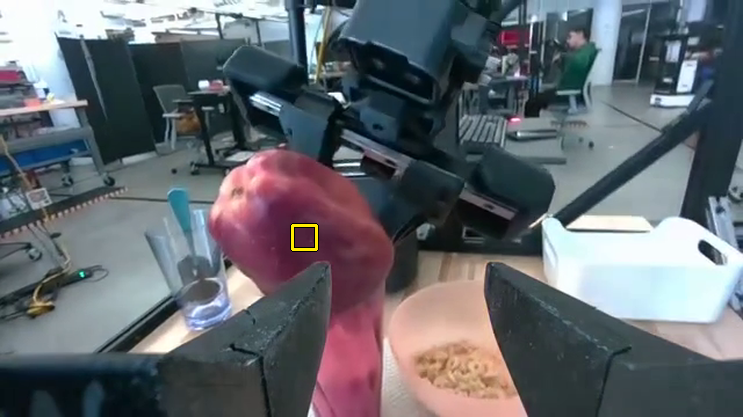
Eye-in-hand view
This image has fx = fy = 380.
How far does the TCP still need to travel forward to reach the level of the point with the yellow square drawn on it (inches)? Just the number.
1.2
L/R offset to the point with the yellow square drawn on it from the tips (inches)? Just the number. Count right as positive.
-1.4
